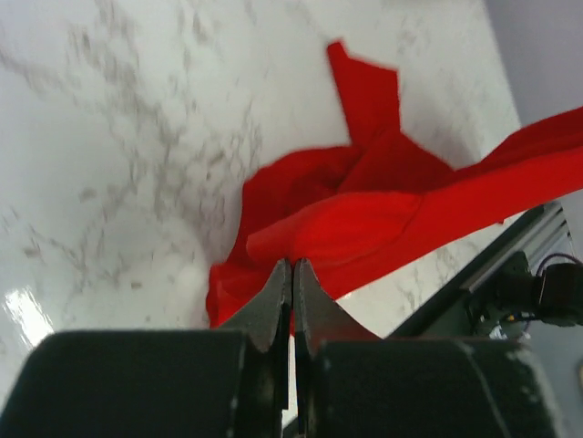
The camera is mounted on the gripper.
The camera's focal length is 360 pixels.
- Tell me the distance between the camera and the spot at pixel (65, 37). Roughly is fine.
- Measured from the camera, the spot at pixel (65, 37) is 32 centimetres away.
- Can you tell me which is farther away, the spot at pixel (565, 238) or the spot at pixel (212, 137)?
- Checking the spot at pixel (565, 238) against the spot at pixel (212, 137), the farther from the camera turns out to be the spot at pixel (565, 238).
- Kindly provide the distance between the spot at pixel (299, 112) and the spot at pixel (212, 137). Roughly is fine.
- A straight line from the spot at pixel (299, 112) to the spot at pixel (212, 137) would be 12 centimetres long.
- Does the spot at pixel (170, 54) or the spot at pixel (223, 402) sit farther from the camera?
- Comparing the spot at pixel (223, 402) and the spot at pixel (170, 54), the more distant object is the spot at pixel (170, 54).
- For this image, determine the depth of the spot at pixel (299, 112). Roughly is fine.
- Seen from the camera, the spot at pixel (299, 112) lies at a depth of 44 centimetres.
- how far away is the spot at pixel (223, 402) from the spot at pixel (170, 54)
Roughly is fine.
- The actual distance between the spot at pixel (170, 54) and the spot at pixel (223, 402) is close to 40 centimetres.
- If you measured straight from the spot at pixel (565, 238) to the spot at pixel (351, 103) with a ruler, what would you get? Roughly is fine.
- A straight line from the spot at pixel (565, 238) to the spot at pixel (351, 103) would be 62 centimetres long.
